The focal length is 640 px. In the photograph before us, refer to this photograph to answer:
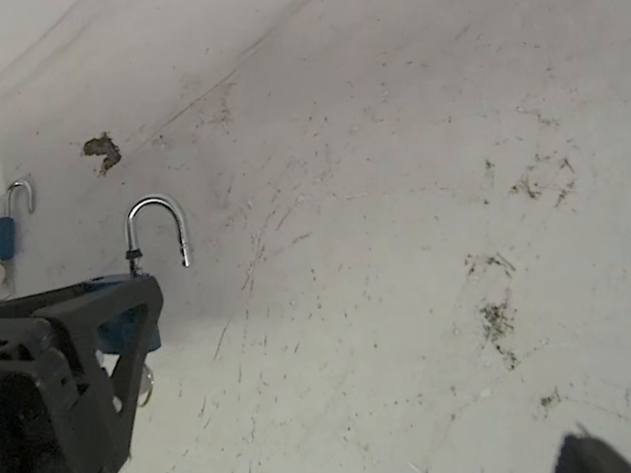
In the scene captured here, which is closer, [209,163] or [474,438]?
[474,438]

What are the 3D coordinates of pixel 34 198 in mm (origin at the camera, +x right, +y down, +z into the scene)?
(-190, -24, 419)

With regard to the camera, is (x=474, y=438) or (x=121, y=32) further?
(x=121, y=32)

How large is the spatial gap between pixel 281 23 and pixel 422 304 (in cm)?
17.5

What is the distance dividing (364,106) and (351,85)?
0.57 inches

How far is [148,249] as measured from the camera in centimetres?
38.6

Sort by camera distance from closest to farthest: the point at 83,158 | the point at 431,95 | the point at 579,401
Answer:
the point at 579,401, the point at 431,95, the point at 83,158

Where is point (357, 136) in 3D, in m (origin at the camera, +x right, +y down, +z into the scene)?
(0.022, -0.054, 0.358)

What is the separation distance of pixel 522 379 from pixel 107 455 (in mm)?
182

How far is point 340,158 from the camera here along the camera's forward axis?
1.181ft

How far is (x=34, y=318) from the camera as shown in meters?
0.246

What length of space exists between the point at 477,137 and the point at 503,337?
0.300ft

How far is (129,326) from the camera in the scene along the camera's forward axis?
0.995 feet

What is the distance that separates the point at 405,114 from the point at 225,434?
183 millimetres

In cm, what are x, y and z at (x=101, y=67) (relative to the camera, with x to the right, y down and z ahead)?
(-15.0, -11.0, 42.2)

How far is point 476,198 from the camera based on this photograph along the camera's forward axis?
1.100ft

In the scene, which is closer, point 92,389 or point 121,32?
point 92,389

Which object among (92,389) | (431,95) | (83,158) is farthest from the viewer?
(83,158)

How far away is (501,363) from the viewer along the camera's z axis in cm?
32.2

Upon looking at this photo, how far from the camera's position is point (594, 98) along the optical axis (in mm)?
326

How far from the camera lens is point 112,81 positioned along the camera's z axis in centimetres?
41.6

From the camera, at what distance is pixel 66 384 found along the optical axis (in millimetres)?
226
